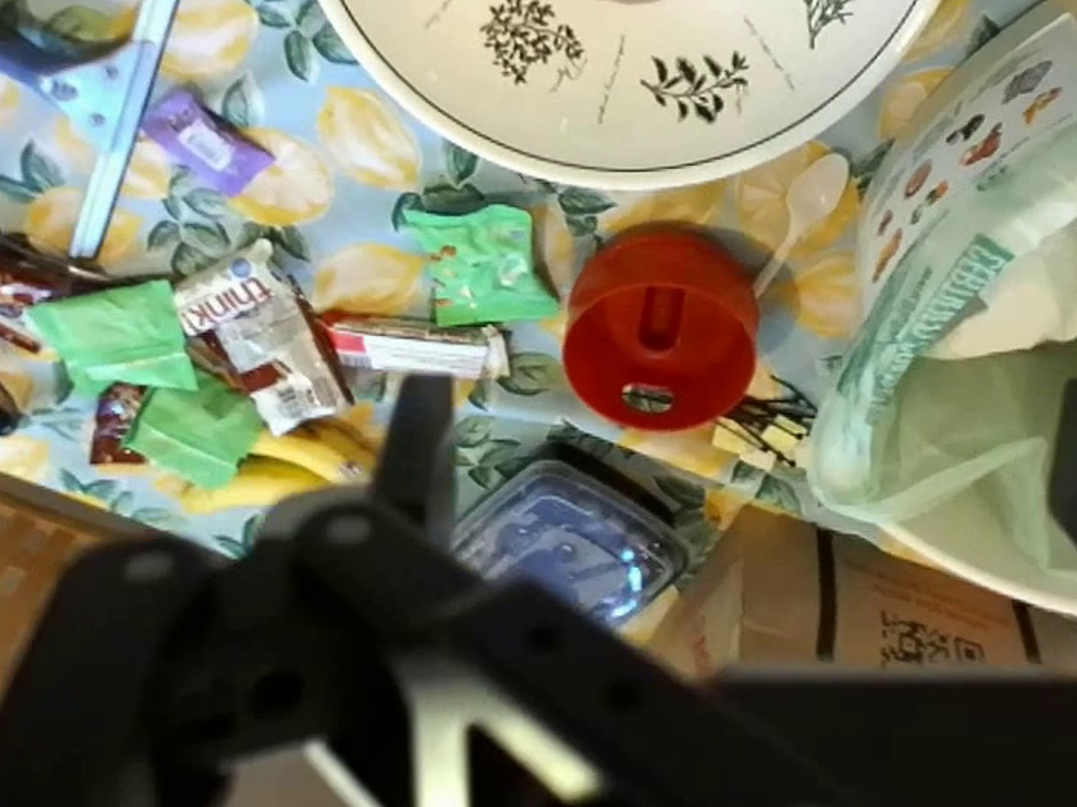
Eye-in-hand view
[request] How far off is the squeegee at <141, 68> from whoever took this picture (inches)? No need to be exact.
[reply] 28
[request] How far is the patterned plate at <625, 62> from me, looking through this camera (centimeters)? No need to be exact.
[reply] 64
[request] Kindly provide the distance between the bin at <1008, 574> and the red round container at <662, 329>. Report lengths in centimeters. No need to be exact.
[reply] 29
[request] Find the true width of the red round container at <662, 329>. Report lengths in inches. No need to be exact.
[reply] 5
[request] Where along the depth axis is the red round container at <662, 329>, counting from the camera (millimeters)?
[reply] 762
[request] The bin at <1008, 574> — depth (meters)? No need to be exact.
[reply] 0.54
